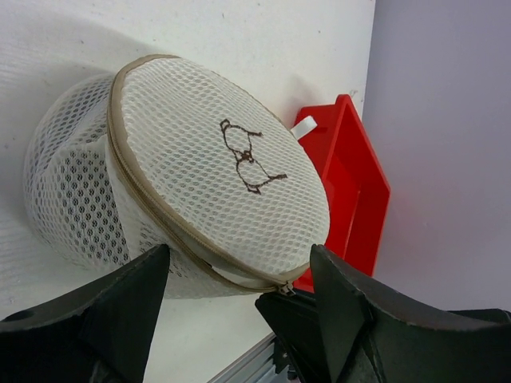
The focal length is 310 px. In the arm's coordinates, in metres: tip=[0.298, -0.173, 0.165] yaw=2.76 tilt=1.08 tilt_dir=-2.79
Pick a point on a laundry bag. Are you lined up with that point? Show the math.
Laundry bag: at (215, 183)
Going straight down, the gripper lands at: (229, 241)
Error right in the image ≈ 0.011 m, after correcting for the viewing angle (in raw pixels, the point is left of the landing spot)
Error up in the image ≈ 0.025 m
Image right, in the arm's axes = (cos(yaw), sin(yaw)) = (cos(2.76), sin(2.76)) = (-0.928, 0.372)
Image up, in the arm's axes = (-sin(yaw), cos(yaw)) = (-0.372, -0.928)
Move = error right · image right + error up · image up = 0.011 · (-0.928, 0.372) + 0.025 · (-0.372, -0.928) = (-0.020, -0.019) m
Target = tip + move = (0.298, -0.173) + (-0.020, -0.019) = (0.278, -0.192) m
Length of the move = √((-0.020)² + (-0.019)²) = 0.028 m
Lined up (within 0.02 m)? 0.028 ≥ 0.02, so no
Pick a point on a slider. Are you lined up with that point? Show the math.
Slider: at (283, 290)
Going straight down, the gripper lands at: (229, 241)
Error right in the image ≈ 0.023 m
Error up in the image ≈ -0.032 m
Image right, in the arm's axes = (cos(yaw), sin(yaw)) = (cos(2.76), sin(2.76)) = (-0.928, 0.372)
Image up, in the arm's axes = (-sin(yaw), cos(yaw)) = (-0.372, -0.928)
Move = error right · image right + error up · image up = 0.023 · (-0.928, 0.372) + (-0.032) · (-0.372, -0.928) = (-0.009, 0.038) m
Target = tip + move = (0.298, -0.173) + (-0.009, 0.038) = (0.289, -0.135) m
Length of the move = √((-0.009)² + 0.038²) = 0.039 m
Lined up (within 0.02 m)? 0.039 ≥ 0.02, so no
